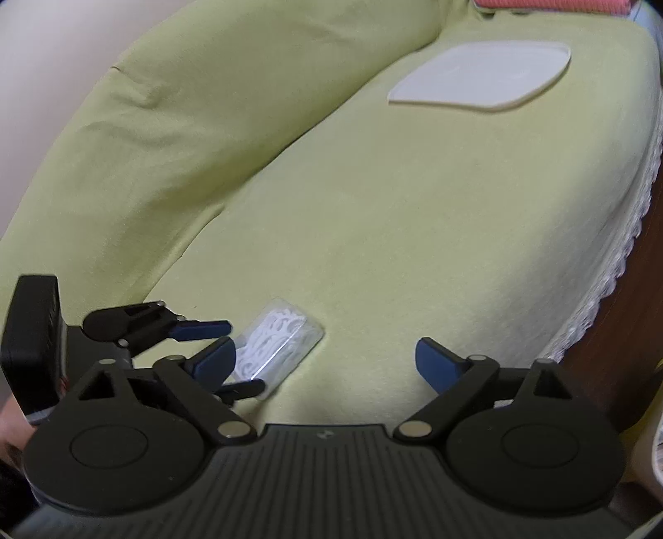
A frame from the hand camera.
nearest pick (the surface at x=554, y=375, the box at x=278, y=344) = The surface at x=554, y=375
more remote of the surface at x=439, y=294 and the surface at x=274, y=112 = The surface at x=274, y=112
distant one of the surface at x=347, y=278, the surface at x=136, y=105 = The surface at x=136, y=105
